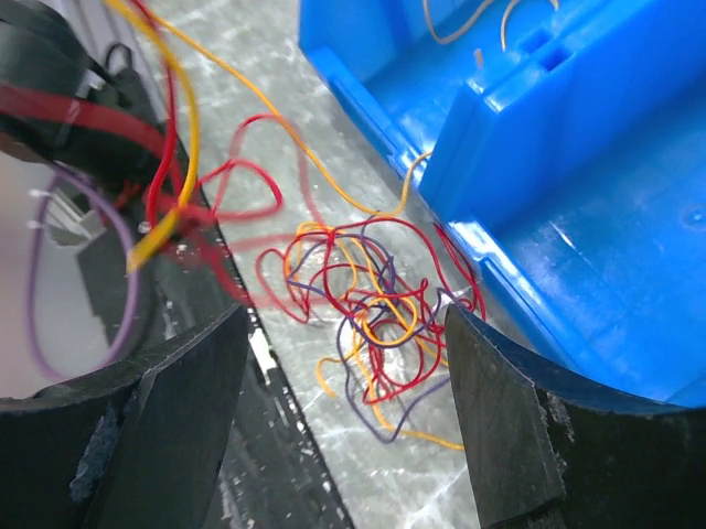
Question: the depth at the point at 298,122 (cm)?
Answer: 33.9 cm or so.

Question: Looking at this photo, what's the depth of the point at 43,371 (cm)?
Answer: Looks like 34.4 cm.

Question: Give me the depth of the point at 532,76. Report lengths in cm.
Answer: It's 16.6 cm away.

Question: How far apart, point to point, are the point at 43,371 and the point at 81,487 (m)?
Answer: Straight line: 0.355 m.

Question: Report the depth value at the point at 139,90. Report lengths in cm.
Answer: It's roughly 39.9 cm from the lens.

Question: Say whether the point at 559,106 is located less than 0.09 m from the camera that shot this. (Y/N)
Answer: N

